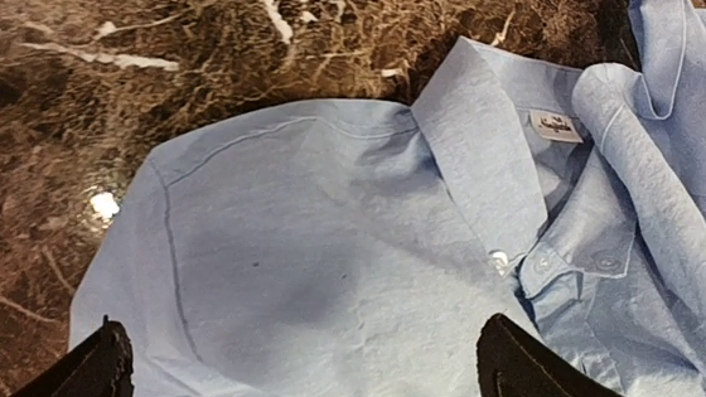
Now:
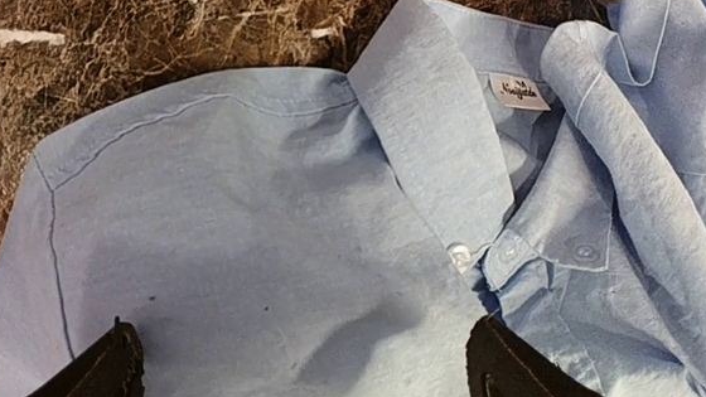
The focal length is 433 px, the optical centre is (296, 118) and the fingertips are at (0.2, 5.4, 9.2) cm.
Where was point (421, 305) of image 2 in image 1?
[464, 286]
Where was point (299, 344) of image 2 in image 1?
[367, 308]
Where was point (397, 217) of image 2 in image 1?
[447, 220]
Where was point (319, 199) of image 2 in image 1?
[386, 202]
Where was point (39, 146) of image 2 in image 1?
[154, 152]
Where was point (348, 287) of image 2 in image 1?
[407, 266]
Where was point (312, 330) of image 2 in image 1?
[377, 298]
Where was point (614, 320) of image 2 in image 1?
[635, 328]
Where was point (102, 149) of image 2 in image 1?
[213, 155]
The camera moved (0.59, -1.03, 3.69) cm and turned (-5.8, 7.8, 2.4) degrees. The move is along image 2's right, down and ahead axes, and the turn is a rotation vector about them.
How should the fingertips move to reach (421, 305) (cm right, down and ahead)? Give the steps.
In image 1: (464, 286)
Lens distortion: large, but it has little effect on this depth
Without the rotation = (464, 286) rotated by (5.8, -7.8, -2.4) degrees = (400, 226)
Parallax in y = 226 - 305 = -79 px
Pixels from centre = 226 - 118 = 108 px
Depth = (focal length × move down - pixels from centre × move ahead) / parallax = (433 × (-1.03) - 108 × 3.69) / (-79) = (-445.99 - 398.52) / (-79) = -844.51 / (-79) = 10.7 cm
Right of the camera ≈ 3.4 cm
Down from the camera ≈ 5.1 cm
From the fingertips = (right, down, depth) - fingertips = (3.4, 5.1, 10.7) - (0.2, 5.4, 9.2) = (3.2, -0.3, 1.5) cm
If I closed now, would that point be between the fingertips? maybe
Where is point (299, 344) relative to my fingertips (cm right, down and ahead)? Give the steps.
In image 1: (367, 308)
Lens distortion: large, but it has little effect on this depth
Without the rotation = (367, 308) rotated by (5.8, -7.8, -2.4) degrees = (312, 254)
Parallax in y = 254 - 344 = -90 px
Pixels from centre = 254 - 118 = 136 px
Depth = (focal length × move down - pixels from centre × move ahead) / parallax = (433 × (-1.03) - 136 × 3.69) / (-90) = (-445.99 - 501.84) / (-90) = -947.83 / (-90) = 10.5 cm
Right of the camera ≈ 0.1 cm
Down from the camera ≈ 6.0 cm
From the fingertips = (right, down, depth) - fingertips = (0.1, 6.0, 10.5) - (0.2, 5.4, 9.2) = (-0.1, 0.6, 1.3) cm
If I closed now, would that point be between the fingertips? maybe
